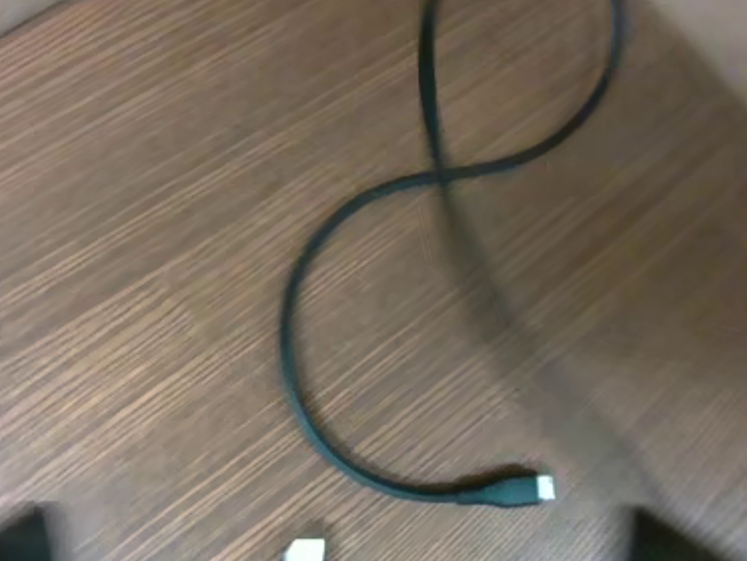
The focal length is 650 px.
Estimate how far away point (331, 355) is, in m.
0.299
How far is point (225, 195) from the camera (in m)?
0.309
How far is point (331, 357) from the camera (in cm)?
29.9
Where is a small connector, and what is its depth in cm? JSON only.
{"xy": [517, 491], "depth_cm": 29.5}
